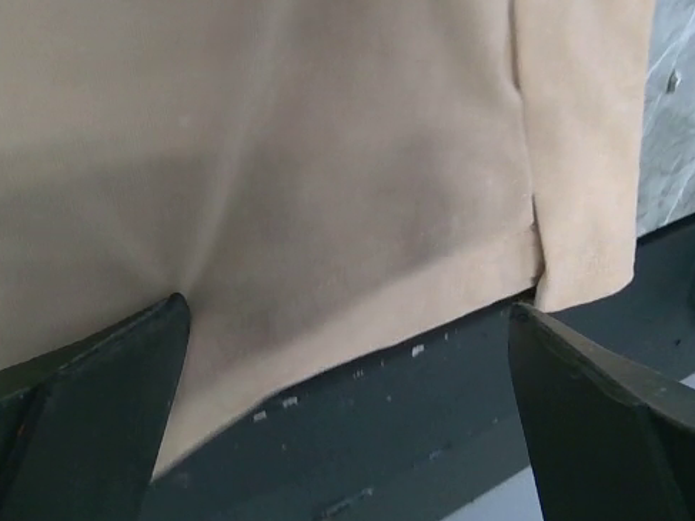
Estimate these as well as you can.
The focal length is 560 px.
Which one is closer to the lens, the spot at x=403, y=350 or the spot at x=221, y=277, in this image? Return JSON.
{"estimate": "spot at x=221, y=277"}
Which one is closer to the lens, the spot at x=383, y=319 or the spot at x=554, y=490, in this image? Return JSON.
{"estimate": "spot at x=554, y=490"}
Which one is closer to the lens, the spot at x=435, y=319 or the spot at x=23, y=123, in this image? Return JSON.
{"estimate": "spot at x=23, y=123"}
distance camera the spot at x=33, y=107
Answer in inches. A rough figure will do. Return JSON.
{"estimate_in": 5}
Not the pixel distance, the real one: how far is the spot at x=383, y=319 from the spot at x=554, y=490 (inches)? A rough figure will do. Return JSON.
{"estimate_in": 4}
Measure the straight-line distance from the spot at x=33, y=107 to the spot at x=403, y=350. Answer in inches. A rough figure will do. Return JSON.
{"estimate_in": 6}
